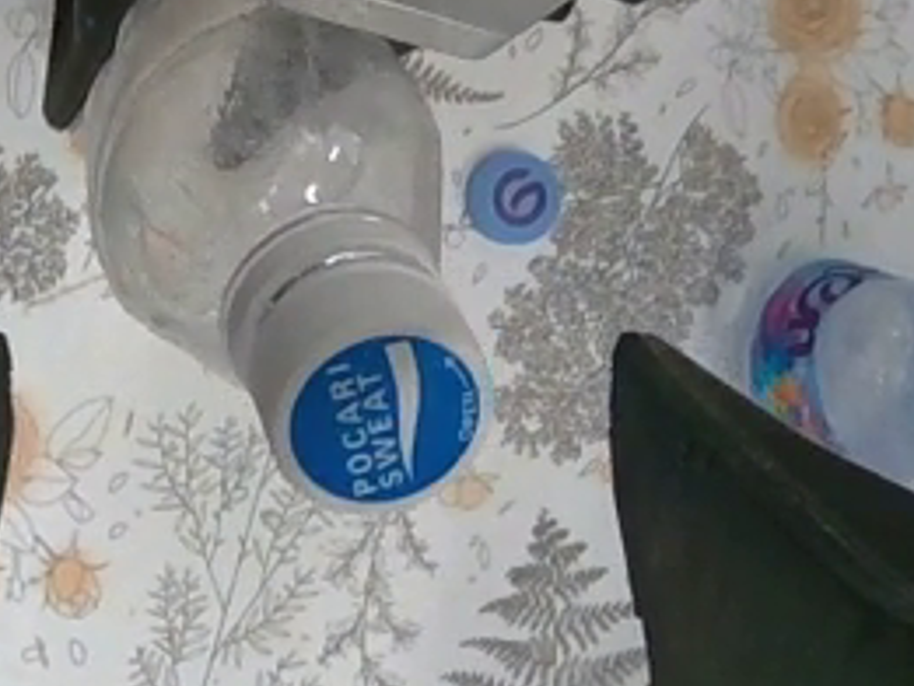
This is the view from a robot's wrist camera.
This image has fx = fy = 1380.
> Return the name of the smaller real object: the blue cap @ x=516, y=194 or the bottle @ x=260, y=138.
The blue cap.
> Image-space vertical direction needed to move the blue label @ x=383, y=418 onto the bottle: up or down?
Up.
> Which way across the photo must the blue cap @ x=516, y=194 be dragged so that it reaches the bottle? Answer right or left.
Left.
